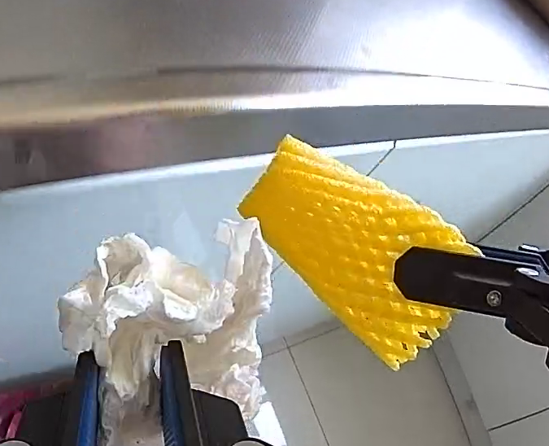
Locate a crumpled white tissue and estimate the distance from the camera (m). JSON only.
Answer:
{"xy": [169, 307], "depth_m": 0.113}

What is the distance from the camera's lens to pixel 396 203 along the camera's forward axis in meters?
0.167

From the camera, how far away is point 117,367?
10.3 centimetres

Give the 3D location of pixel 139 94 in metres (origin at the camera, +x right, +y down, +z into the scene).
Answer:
(-0.047, -0.047, 0.172)

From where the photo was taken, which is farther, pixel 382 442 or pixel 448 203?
pixel 382 442

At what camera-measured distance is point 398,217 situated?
16.5cm

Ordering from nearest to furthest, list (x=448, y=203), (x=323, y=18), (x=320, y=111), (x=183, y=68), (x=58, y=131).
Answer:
(x=58, y=131)
(x=183, y=68)
(x=320, y=111)
(x=323, y=18)
(x=448, y=203)

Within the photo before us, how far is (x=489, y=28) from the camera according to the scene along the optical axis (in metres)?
0.439

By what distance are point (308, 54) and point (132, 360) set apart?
182 millimetres

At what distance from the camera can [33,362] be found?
1.478 ft

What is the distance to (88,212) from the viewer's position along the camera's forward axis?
0.247 m

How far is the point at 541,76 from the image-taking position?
0.442 m

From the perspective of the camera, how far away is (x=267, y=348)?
1.061 m

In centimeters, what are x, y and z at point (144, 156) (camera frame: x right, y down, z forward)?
(-5.0, -2.6, 19.0)

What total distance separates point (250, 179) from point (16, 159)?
164mm

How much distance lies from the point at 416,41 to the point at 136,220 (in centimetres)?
21.7

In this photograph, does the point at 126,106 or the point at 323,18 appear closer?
the point at 126,106

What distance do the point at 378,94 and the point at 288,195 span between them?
108 millimetres

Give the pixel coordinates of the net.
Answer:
(348,250)
